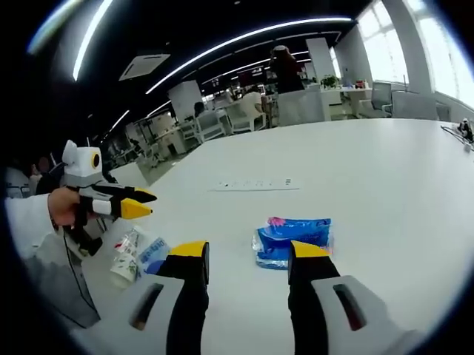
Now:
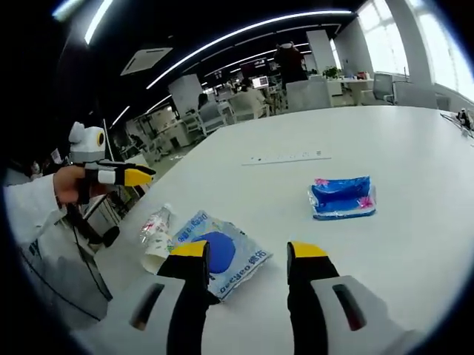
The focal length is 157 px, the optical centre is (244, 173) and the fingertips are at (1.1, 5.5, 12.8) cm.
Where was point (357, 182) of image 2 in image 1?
[316, 227]
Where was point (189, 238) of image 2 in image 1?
[149, 261]
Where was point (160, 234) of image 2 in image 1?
[125, 254]
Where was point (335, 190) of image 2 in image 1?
[284, 237]
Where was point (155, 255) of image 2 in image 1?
[118, 273]
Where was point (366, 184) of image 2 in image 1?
[325, 234]
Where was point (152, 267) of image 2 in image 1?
[117, 281]
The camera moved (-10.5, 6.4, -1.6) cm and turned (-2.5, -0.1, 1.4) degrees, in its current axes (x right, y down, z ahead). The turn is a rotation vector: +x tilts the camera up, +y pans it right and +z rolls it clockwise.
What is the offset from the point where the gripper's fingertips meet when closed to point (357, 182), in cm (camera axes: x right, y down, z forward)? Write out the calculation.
Match in image 1: (316, 227)
Lens distortion: too large to triangulate
Depth ≈ 24.5 cm
Right of the camera ≈ 21.8 cm
Down from the camera ≈ 1.8 cm
Offset = (right, down, depth) − fingertips = (21.8, 1.8, 24.5) − (1.1, 5.5, 12.8) = (20.7, -3.7, 11.7) cm
If I closed now, would that point be between the fingertips? no
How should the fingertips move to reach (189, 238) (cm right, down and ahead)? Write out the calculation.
Match in image 1: (149, 261)
Lens distortion: too large to triangulate
Depth ≈ 30.3 cm
Right of the camera ≈ -11.8 cm
Down from the camera ≈ 14.2 cm
Offset = (right, down, depth) − fingertips = (-11.8, 14.2, 30.3) − (1.1, 5.5, 12.8) = (-12.9, 8.7, 17.5) cm
If I closed now, would that point be between the fingertips? no
